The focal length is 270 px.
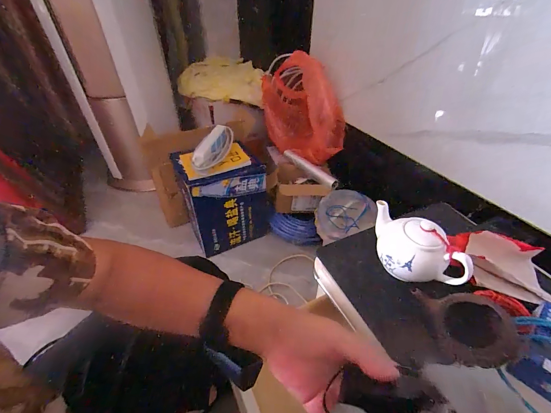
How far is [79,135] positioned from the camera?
121.0cm

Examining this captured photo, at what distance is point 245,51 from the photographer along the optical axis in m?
1.540

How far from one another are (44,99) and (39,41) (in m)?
0.219

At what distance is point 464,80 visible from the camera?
2.264ft

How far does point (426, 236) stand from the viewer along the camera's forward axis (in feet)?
1.381

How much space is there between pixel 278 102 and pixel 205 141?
43.4 centimetres

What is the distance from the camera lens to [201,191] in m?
0.816

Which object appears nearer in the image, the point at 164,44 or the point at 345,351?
the point at 345,351

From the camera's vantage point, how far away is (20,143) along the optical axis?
3.733 feet

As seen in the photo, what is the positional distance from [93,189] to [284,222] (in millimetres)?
952

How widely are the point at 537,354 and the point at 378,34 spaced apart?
823 millimetres

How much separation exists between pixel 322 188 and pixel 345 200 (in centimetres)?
9.8

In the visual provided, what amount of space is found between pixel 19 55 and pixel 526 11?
5.031 feet

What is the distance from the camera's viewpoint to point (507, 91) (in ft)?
2.147

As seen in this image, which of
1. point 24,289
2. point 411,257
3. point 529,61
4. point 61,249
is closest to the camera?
point 24,289

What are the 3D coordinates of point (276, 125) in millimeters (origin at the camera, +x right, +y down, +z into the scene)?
(5, -345, 1160)

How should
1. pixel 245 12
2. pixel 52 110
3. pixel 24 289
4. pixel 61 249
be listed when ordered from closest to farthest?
pixel 24 289 → pixel 61 249 → pixel 52 110 → pixel 245 12

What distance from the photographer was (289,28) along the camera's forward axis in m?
1.180

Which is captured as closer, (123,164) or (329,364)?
(329,364)

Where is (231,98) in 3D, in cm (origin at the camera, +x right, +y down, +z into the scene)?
(-19.1, -46.9, 118.3)

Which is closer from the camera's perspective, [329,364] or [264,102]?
[329,364]

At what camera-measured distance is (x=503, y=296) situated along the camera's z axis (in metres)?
0.422

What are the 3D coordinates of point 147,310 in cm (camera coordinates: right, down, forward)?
(-13.7, 11.1, 29.0)
